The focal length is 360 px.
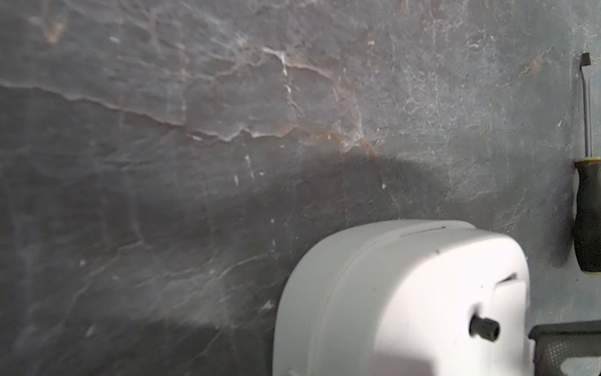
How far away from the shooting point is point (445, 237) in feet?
0.33

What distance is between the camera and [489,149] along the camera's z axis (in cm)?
17.2

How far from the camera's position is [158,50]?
0.285 feet

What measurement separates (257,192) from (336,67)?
46mm

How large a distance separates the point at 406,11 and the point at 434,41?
0.02 m

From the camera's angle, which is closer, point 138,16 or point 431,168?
point 138,16

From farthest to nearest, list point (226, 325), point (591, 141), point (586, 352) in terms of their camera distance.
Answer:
point (591, 141), point (586, 352), point (226, 325)

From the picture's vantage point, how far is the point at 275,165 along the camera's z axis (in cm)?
10.4

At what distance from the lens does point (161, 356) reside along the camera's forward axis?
0.289 feet

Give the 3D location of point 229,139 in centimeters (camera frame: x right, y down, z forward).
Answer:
(-1.7, -1.1, 9.6)

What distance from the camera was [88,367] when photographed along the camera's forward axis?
8.1cm

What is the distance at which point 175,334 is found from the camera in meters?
0.09

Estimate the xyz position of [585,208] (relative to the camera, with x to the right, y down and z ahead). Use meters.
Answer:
(0.215, 0.014, 0.241)

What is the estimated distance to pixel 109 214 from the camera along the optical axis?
8.2cm

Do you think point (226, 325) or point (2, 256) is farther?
point (226, 325)

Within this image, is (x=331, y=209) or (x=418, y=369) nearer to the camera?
(x=418, y=369)

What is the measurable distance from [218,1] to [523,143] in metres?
0.18

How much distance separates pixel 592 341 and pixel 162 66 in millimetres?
169

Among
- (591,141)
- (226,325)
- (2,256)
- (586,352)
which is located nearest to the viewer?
(2,256)

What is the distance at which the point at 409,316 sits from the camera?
8.2 cm

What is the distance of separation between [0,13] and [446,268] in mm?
104

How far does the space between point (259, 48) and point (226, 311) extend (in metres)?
0.07

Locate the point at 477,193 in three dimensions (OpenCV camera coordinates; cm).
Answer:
(8.8, 0.3, 16.7)
